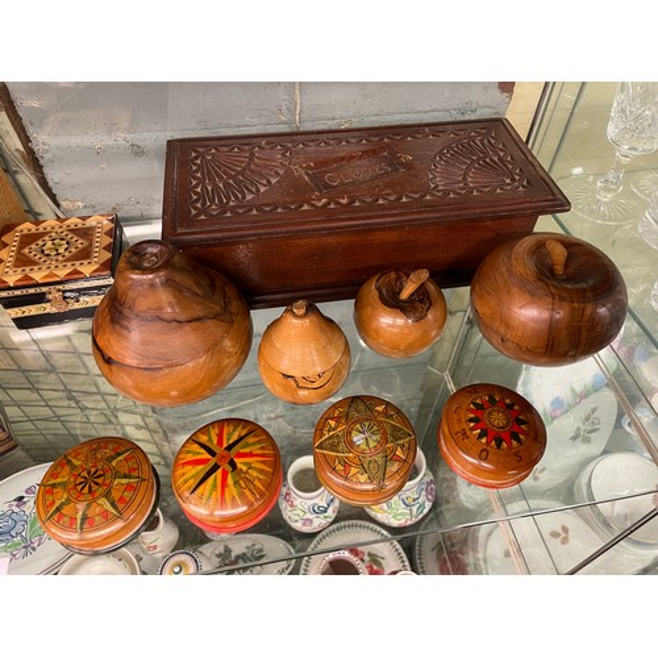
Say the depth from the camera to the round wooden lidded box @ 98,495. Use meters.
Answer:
0.506 m
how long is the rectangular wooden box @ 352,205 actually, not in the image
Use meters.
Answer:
0.301 m
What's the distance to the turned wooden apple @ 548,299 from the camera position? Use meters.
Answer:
0.525 m
